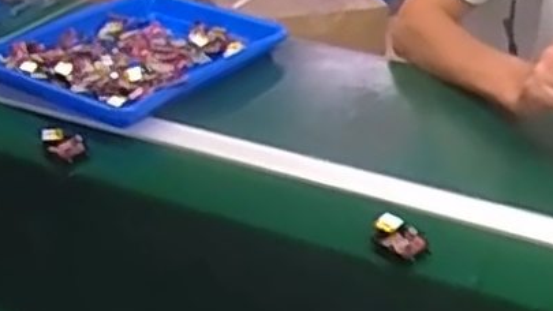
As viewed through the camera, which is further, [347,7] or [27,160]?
[347,7]

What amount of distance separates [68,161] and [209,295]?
0.200 meters

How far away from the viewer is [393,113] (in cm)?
108.0

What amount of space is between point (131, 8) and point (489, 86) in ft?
1.598

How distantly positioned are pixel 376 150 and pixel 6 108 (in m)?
0.418

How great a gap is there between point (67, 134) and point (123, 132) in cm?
5.9

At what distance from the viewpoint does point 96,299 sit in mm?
1039

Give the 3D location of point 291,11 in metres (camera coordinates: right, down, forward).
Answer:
(0.043, -0.419, 2.688)

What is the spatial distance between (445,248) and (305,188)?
150 mm

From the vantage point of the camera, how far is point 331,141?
1059 mm

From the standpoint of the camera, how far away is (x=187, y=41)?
112.1 centimetres

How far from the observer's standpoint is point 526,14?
1277 mm

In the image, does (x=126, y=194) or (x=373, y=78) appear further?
(x=373, y=78)

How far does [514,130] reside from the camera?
1.056 metres

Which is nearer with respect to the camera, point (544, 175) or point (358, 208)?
point (358, 208)

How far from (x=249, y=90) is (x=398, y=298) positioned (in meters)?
0.351

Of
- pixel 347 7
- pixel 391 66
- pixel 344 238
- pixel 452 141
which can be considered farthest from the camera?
pixel 347 7

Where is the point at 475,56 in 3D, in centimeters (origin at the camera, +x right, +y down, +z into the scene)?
(22.4, -11.2, 105.6)

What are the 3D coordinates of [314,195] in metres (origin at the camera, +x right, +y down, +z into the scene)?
(0.036, 0.038, 0.878)

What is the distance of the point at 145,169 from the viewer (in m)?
0.931

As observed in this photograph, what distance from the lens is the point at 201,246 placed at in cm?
92.5

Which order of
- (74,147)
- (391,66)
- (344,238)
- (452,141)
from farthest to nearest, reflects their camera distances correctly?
1. (391,66)
2. (452,141)
3. (74,147)
4. (344,238)

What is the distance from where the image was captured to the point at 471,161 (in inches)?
40.52
